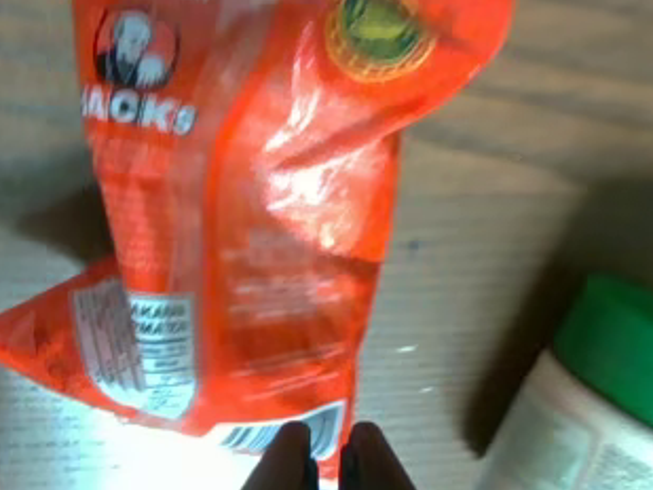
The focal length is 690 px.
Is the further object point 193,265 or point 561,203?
point 561,203

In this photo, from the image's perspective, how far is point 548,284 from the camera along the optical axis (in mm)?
224

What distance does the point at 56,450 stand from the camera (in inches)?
8.39

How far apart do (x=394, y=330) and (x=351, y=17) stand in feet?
0.351

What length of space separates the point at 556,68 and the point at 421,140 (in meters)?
0.045

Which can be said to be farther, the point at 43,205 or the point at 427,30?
the point at 43,205

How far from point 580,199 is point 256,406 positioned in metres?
0.122

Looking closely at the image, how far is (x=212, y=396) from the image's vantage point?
0.157 meters

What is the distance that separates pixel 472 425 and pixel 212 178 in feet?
0.466

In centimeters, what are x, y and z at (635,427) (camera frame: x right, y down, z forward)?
(7.9, 4.7, 17.7)

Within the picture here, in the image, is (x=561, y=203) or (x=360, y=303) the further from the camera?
(x=561, y=203)

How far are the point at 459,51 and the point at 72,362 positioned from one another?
0.113 metres

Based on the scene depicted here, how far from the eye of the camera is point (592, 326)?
0.195 meters

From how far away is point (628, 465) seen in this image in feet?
0.582

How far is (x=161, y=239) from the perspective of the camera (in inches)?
5.65

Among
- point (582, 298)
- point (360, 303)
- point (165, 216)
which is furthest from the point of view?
point (582, 298)

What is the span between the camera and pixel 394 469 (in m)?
0.080

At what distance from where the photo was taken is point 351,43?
14.7 centimetres

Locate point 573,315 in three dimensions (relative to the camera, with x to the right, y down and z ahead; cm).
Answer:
(7.4, 2.1, 20.8)

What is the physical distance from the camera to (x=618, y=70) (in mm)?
203

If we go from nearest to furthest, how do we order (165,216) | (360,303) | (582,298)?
(165,216)
(360,303)
(582,298)

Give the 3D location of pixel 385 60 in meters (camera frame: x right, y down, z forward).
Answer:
(0.013, -0.041, 0.151)

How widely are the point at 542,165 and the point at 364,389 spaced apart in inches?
3.56
